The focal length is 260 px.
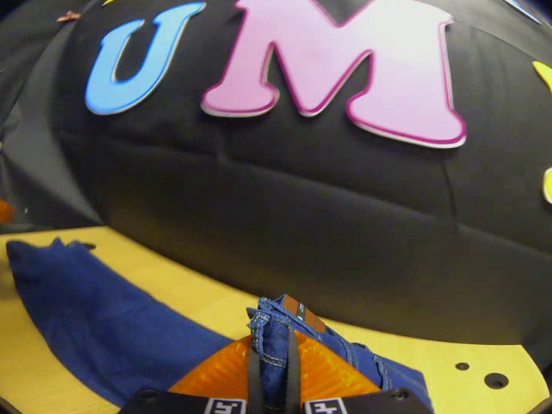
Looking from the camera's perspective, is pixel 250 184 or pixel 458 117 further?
pixel 250 184

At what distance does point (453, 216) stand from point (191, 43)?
61.2 centimetres

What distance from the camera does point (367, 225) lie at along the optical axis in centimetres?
35.9

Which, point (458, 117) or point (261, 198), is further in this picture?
point (261, 198)

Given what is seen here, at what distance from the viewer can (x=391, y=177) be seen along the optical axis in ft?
1.081

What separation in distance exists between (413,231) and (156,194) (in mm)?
511

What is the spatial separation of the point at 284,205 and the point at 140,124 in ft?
1.277

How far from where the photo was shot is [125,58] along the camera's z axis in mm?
468

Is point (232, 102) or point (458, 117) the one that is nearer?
point (458, 117)

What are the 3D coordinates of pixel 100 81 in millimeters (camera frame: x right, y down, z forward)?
(-512, -434, 500)

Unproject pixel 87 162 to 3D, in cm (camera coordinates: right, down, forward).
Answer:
(-56.0, -16.2, 57.5)

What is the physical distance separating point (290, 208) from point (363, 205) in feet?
0.385

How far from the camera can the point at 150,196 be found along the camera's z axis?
0.516 meters

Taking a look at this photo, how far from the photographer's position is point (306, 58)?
333mm

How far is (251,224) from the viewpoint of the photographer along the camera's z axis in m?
0.440

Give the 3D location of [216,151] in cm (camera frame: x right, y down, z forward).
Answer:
(-10.5, -11.3, 42.4)

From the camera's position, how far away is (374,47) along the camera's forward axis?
0.956 ft

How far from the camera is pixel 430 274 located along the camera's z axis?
0.339 metres

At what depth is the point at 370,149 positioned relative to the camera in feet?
1.094

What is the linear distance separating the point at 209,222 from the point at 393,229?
335 millimetres

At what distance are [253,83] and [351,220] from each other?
0.989ft
